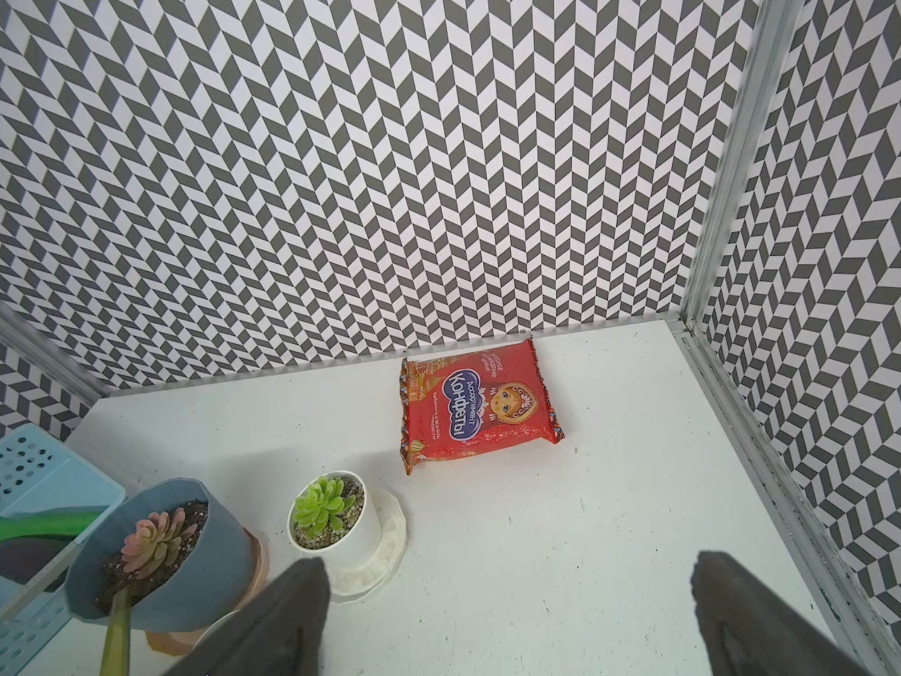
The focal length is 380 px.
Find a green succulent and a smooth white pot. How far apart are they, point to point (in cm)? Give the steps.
Green succulent: at (319, 503), depth ~ 44.4 cm
Smooth white pot: at (350, 553), depth ~ 43.7 cm
Gap in the image plane ~ 6.3 cm
Depth gap = 44.4 - 43.7 = 0.7 cm
Total distance = sqrt(gap in the image plane**2 + depth gap**2) = sqrt(6.3**2 + 0.7**2) = 6.3 cm
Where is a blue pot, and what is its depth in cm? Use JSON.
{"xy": [201, 591], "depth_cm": 40.8}
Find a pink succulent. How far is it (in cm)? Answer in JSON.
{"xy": [152, 546], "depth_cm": 41.9}
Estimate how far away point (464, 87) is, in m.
0.463
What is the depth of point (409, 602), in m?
0.451
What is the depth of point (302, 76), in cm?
44.8
